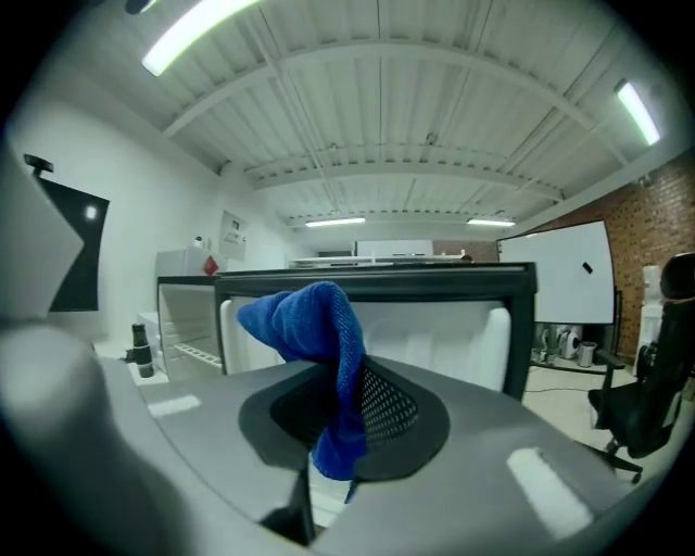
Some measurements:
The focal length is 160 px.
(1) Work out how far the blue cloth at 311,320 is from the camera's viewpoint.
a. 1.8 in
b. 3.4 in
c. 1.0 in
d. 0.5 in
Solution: b.
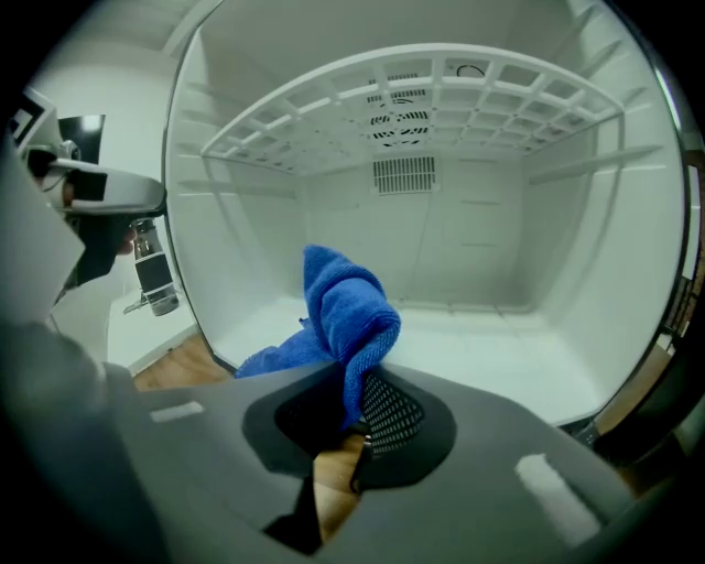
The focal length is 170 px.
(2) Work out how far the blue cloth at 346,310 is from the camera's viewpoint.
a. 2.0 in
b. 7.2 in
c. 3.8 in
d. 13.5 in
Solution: c.
